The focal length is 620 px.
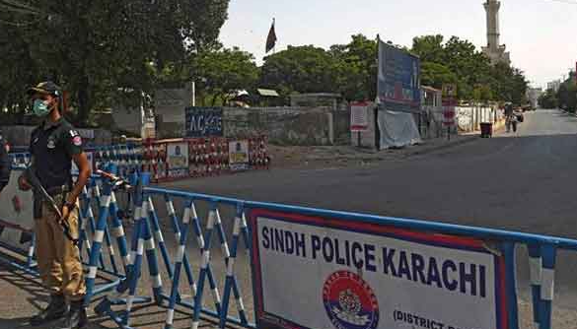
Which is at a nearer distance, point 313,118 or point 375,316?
point 375,316

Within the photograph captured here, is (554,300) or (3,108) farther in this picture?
(3,108)

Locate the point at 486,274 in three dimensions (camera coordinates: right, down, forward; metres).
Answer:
(0.88, 0.49, 2.81)

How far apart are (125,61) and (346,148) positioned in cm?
1101

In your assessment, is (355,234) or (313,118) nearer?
(355,234)

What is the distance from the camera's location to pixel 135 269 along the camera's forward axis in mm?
5149

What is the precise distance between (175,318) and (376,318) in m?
2.46

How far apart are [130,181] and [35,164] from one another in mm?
850

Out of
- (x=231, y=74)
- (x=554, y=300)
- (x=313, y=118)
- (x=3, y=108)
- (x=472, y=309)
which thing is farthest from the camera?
(x=231, y=74)

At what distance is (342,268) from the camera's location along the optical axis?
3.45 metres

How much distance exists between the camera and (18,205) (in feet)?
24.5

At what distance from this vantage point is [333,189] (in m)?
14.5

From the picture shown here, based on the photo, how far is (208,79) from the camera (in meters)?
64.3

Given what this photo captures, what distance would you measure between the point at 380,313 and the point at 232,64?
64852 mm

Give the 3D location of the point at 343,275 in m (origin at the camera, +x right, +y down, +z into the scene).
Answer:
(0.31, 0.61, 3.45)

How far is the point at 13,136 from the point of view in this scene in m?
31.7

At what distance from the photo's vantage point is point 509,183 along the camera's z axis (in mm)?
14649

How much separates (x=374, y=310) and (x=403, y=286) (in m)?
0.27

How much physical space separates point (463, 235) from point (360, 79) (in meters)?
65.2

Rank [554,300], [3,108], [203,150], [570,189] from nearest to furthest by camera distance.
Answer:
[554,300] → [570,189] → [203,150] → [3,108]

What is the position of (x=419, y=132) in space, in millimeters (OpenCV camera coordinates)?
(7991, -1957, 38146)

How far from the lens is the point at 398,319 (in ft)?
10.6

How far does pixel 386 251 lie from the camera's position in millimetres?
3216
